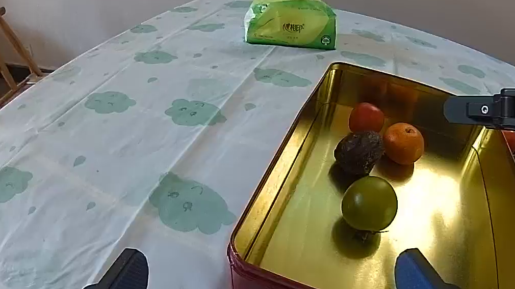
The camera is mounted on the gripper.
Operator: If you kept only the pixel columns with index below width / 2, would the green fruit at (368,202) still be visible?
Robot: no
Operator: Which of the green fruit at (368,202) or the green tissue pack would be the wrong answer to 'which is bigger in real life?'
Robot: the green fruit
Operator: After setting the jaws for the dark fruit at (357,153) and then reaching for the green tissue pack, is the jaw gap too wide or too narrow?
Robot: too narrow
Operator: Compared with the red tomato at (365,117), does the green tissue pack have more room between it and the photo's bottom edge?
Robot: yes
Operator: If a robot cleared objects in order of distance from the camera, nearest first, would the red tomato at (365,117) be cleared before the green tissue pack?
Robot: yes
